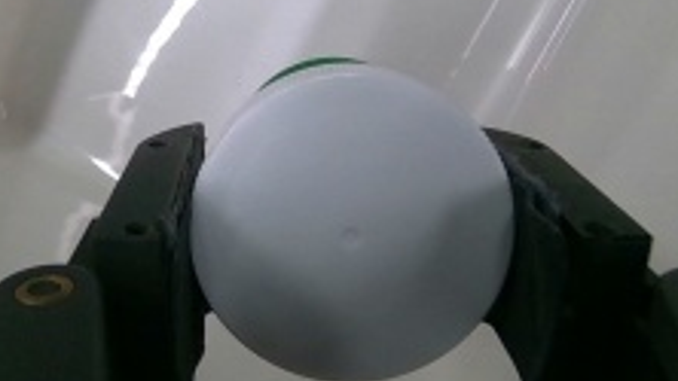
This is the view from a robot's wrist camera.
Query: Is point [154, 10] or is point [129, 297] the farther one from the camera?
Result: point [154, 10]
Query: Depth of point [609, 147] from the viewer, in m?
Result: 0.218 meters
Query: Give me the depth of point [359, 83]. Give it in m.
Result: 0.086 meters
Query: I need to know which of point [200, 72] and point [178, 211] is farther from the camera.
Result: point [200, 72]
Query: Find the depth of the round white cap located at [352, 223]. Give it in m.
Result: 0.087 meters
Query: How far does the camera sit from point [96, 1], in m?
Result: 0.202 meters
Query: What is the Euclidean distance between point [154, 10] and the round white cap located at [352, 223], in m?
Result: 0.144 meters
